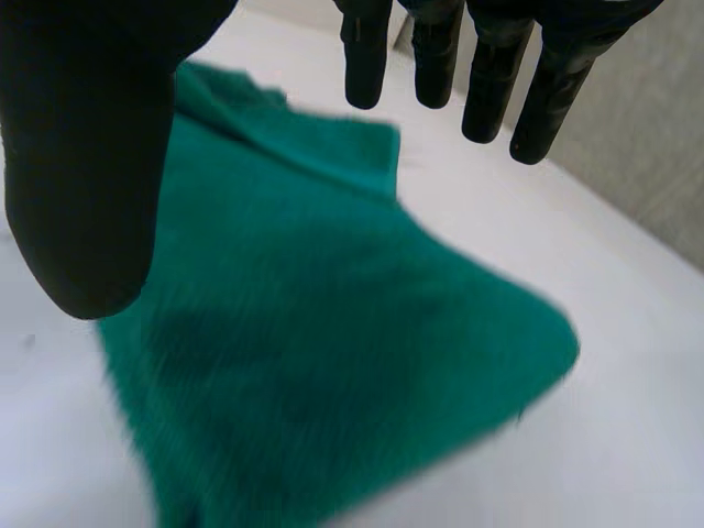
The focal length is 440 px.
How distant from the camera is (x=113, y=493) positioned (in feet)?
0.427

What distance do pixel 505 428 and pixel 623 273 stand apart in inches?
11.80

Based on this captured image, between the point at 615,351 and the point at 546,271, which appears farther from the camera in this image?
the point at 546,271

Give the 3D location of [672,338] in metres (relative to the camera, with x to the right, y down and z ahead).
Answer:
(0.270, 0.065, 0.356)

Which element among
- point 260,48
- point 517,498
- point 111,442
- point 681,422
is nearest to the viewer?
point 111,442

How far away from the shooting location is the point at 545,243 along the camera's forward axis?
402mm

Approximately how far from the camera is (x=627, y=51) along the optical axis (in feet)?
1.909

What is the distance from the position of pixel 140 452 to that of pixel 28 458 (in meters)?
0.031

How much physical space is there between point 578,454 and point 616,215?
48.0 cm

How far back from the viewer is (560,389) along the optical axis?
246 millimetres

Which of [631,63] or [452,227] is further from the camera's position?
[631,63]

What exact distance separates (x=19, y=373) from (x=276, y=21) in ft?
2.089

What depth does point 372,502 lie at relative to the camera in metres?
0.157

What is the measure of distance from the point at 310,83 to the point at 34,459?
0.440 m

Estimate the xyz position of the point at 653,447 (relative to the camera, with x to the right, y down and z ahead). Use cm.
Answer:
(17.2, 10.5, 24.1)

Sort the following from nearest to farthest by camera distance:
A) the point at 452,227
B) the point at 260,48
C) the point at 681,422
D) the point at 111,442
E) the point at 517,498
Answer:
the point at 111,442 < the point at 517,498 < the point at 681,422 < the point at 452,227 < the point at 260,48

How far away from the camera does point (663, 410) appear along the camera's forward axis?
0.271 m

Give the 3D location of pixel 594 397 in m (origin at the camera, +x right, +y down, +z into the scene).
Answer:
(0.145, 0.081, 0.253)

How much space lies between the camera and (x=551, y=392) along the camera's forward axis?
241 millimetres

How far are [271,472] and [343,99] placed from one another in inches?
16.65

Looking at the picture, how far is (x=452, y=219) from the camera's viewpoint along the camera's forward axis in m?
0.359

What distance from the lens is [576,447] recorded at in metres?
0.217

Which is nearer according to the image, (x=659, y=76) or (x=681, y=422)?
(x=681, y=422)
